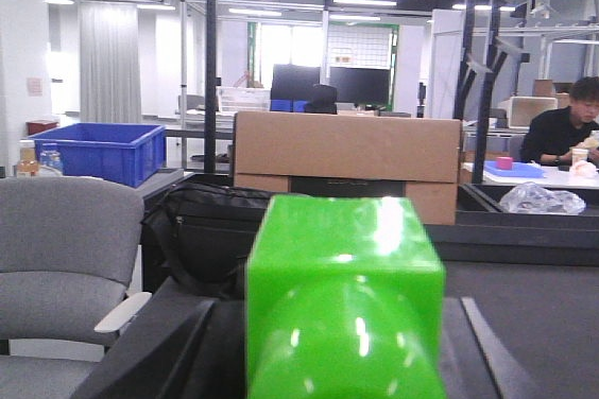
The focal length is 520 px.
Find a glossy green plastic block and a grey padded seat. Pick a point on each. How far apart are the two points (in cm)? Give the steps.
Glossy green plastic block: pixel (345, 297), depth ~ 8.0 cm
Grey padded seat: pixel (69, 229), depth ~ 124.1 cm
Offset in the image plane ~ 61.3 cm
Depth offset = 124.1 - 8.0 = 116.1 cm
Total distance = sqrt(offset in the image plane**2 + depth offset**2) = sqrt(61.3**2 + 116.1**2) = 131.3 cm
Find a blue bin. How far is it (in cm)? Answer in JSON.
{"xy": [123, 154], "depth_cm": 148.6}
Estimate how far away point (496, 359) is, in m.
0.088
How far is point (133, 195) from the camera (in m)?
1.249
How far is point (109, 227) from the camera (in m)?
1.238
